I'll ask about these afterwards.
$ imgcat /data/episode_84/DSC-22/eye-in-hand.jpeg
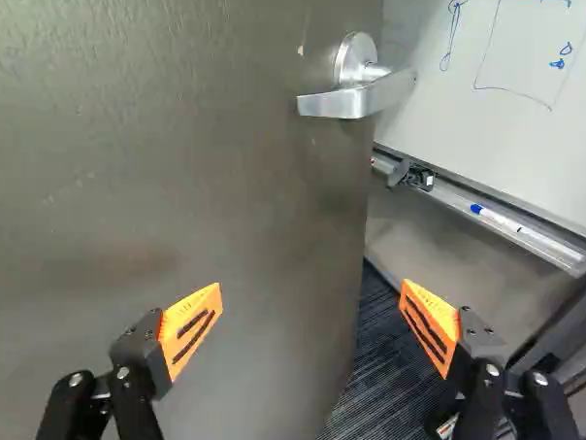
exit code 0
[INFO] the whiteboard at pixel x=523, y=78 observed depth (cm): 44
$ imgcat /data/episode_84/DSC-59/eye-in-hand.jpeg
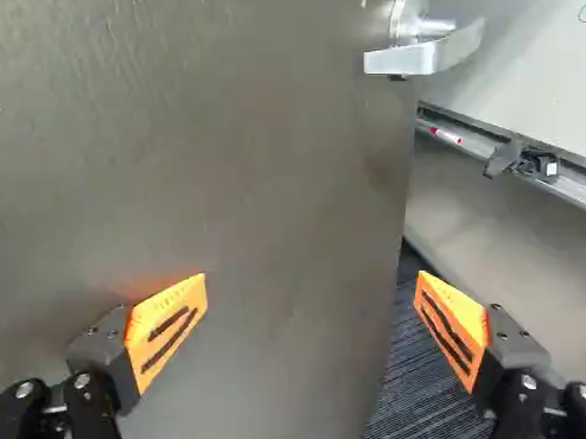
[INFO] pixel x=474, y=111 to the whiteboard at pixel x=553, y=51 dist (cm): 23
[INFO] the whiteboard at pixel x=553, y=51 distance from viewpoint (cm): 55
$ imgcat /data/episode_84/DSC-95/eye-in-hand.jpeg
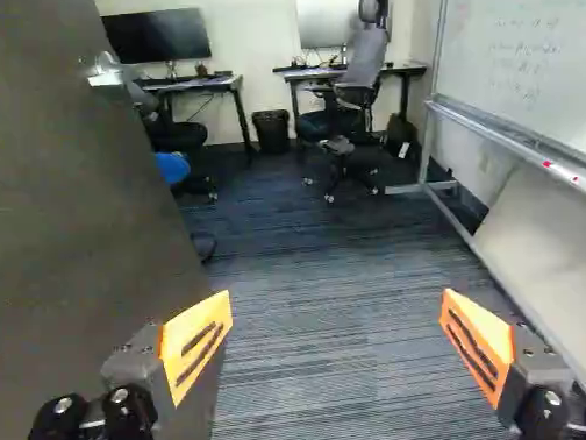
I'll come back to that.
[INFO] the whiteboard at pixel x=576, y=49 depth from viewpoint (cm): 68
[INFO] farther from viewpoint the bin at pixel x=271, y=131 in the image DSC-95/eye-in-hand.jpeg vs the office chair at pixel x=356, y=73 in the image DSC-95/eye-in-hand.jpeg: bin
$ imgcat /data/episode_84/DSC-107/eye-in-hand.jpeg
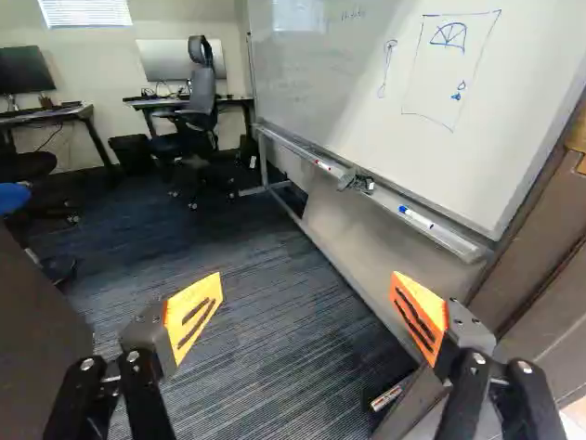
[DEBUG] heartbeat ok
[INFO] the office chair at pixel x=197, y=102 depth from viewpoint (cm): 190
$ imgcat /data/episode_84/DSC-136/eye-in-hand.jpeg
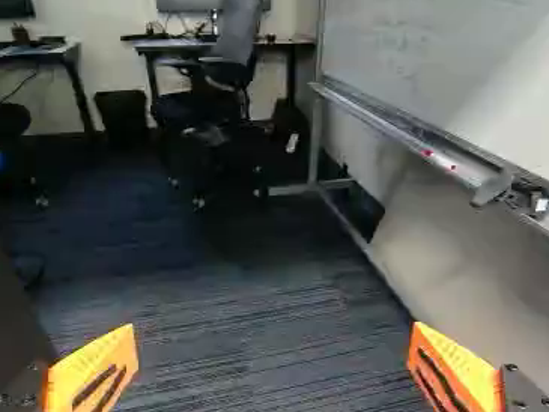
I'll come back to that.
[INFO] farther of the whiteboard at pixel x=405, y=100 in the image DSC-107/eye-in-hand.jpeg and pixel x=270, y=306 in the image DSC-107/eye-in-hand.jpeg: pixel x=270, y=306 in the image DSC-107/eye-in-hand.jpeg
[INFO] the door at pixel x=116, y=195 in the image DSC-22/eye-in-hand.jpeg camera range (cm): 14
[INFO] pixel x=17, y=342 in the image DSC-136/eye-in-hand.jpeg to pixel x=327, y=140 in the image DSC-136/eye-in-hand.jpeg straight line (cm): 227
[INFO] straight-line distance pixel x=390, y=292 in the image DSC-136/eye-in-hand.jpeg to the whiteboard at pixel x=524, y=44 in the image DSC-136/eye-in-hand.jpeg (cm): 100
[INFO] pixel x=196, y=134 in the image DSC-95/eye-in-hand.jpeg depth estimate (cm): 208
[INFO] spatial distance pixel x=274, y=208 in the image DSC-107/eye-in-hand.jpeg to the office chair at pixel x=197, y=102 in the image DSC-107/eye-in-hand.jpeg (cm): 108
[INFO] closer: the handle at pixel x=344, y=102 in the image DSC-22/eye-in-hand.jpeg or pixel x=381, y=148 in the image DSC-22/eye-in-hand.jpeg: handle at pixel x=344, y=102 in the image DSC-22/eye-in-hand.jpeg
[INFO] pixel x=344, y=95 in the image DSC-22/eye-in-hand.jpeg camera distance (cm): 19
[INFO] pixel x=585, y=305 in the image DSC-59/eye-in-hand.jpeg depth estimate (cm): 73
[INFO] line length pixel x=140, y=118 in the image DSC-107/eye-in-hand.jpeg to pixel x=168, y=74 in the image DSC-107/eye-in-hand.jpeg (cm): 60
